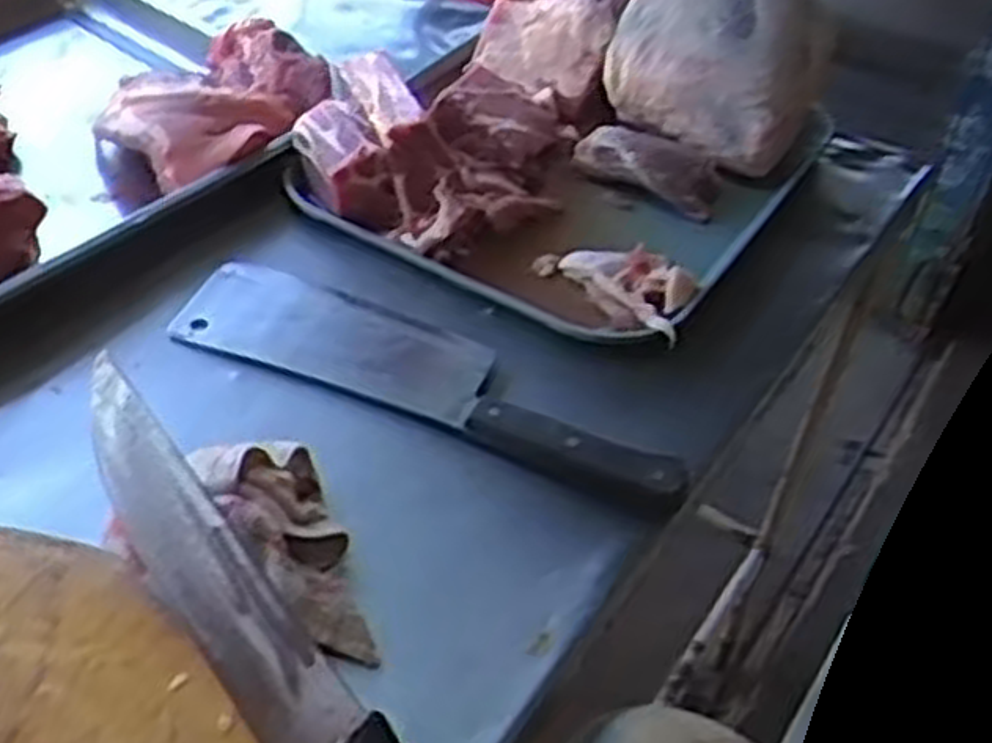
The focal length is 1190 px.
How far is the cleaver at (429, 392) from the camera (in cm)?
79.5
